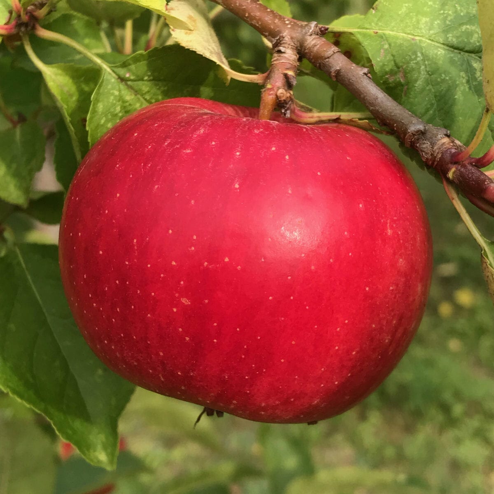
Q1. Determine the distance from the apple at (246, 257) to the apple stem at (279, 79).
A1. ~4.5 centimeters

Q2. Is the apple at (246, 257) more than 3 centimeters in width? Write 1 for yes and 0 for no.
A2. 1

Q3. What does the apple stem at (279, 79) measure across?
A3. ~0.7 centimeters

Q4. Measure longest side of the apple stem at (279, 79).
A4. ~1.9 centimeters

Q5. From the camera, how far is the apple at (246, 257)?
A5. ~16.3 centimeters

